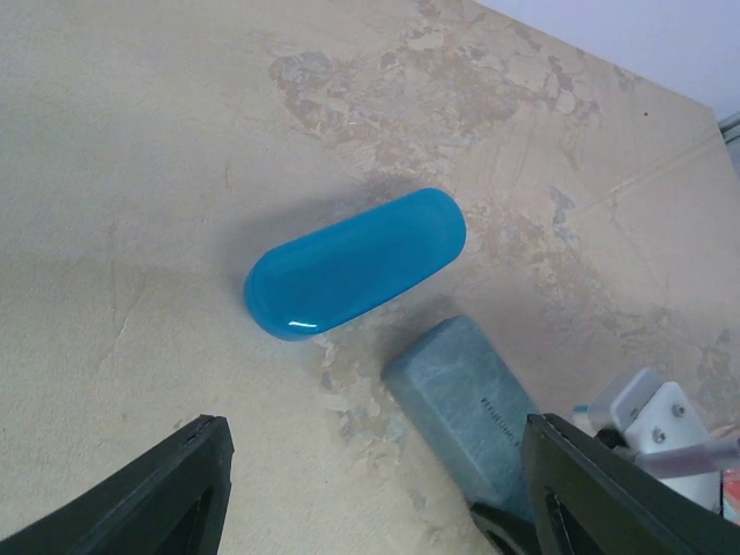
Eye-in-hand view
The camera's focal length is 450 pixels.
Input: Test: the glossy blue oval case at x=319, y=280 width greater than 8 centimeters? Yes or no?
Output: No
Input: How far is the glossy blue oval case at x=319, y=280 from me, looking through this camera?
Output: 25.1 centimeters
